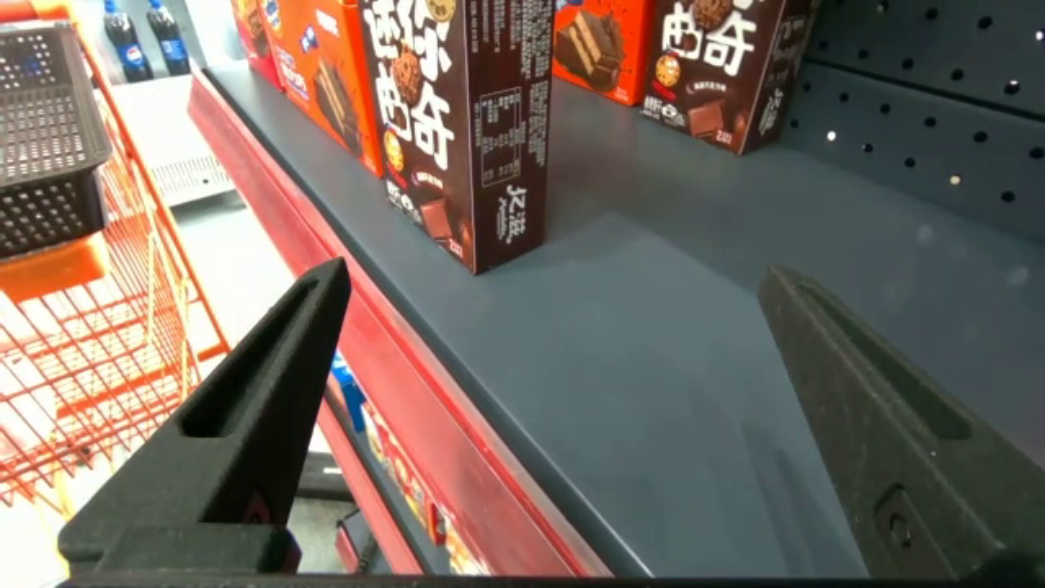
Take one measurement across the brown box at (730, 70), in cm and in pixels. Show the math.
Real size ≈ 10.2 cm
Edge pixels: (649, 61), (791, 78)
Size in pixels = √((791 − 649)² + (78 − 61)²) = 143 px
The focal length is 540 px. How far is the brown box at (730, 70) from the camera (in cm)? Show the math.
Distance = focal length × real size / size in pixels = 540 × 10.2 / 143 = 38.5 cm
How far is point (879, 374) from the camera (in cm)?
8.9
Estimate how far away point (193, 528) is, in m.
0.060
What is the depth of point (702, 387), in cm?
23.1
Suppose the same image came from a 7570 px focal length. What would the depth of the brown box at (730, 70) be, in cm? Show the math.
Distance = focal length × real size / size in pixels = 7570 × 10.2 / 143 = 540.0 cm
